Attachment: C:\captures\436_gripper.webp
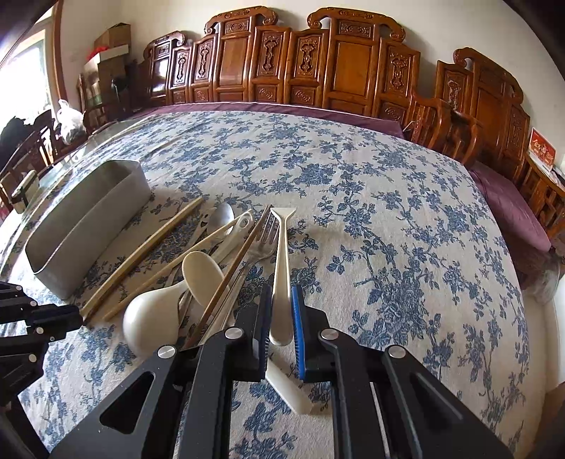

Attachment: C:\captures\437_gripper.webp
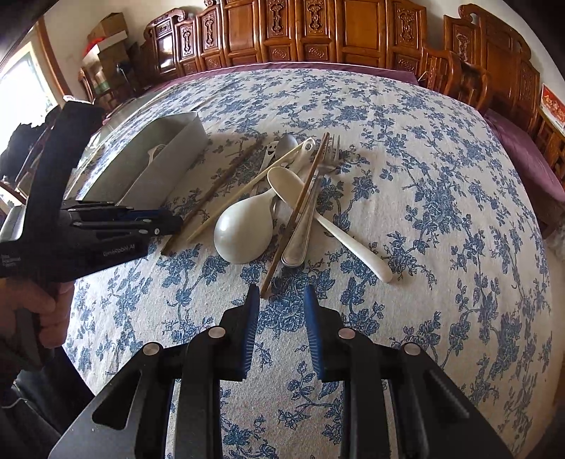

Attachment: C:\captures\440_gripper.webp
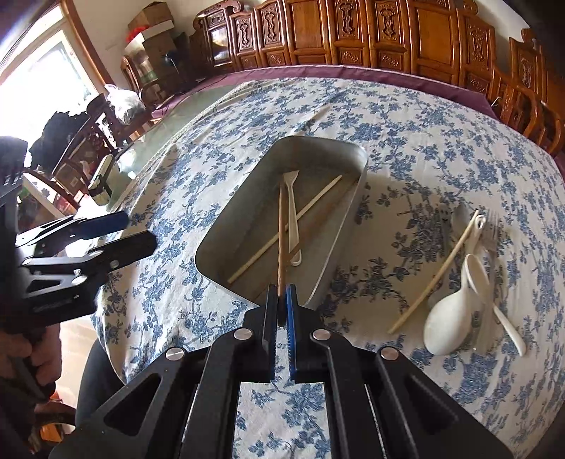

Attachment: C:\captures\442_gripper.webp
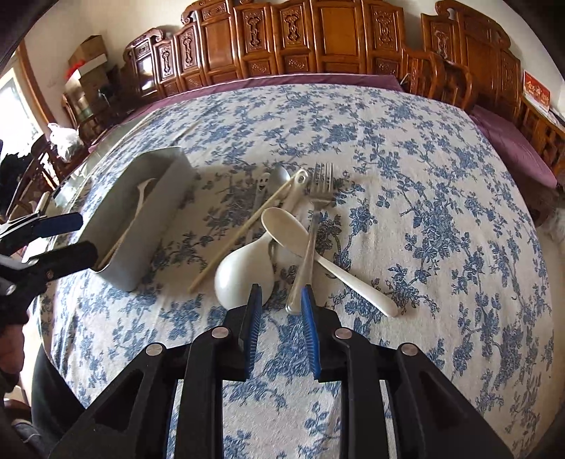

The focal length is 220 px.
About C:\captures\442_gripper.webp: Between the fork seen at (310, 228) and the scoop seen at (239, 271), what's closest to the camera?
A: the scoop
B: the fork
A: the scoop
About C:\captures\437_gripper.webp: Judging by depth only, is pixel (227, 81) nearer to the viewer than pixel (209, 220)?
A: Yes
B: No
B: No
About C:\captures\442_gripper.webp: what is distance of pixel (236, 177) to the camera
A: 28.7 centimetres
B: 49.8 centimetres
A: 28.7 centimetres
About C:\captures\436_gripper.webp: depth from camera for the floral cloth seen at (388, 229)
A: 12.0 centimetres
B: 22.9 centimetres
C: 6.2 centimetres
B: 22.9 centimetres
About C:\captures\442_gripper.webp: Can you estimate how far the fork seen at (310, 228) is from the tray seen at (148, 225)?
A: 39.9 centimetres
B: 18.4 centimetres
B: 18.4 centimetres
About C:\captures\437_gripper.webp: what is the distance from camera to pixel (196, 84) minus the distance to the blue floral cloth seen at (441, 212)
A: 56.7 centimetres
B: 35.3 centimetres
B: 35.3 centimetres
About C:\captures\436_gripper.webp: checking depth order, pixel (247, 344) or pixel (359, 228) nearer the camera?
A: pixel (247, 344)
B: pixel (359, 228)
A: pixel (247, 344)
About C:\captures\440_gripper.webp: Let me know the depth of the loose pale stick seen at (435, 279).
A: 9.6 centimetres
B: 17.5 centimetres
B: 17.5 centimetres
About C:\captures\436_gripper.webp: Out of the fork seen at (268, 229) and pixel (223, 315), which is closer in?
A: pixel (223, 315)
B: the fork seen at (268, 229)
A: pixel (223, 315)
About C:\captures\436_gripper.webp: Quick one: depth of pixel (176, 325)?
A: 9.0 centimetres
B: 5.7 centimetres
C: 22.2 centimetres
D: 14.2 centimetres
D: 14.2 centimetres
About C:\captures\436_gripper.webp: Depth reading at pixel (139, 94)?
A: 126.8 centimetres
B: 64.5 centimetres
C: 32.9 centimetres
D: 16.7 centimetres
A: 126.8 centimetres
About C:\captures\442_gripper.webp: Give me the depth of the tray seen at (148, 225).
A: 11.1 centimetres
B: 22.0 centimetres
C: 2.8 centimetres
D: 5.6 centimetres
B: 22.0 centimetres
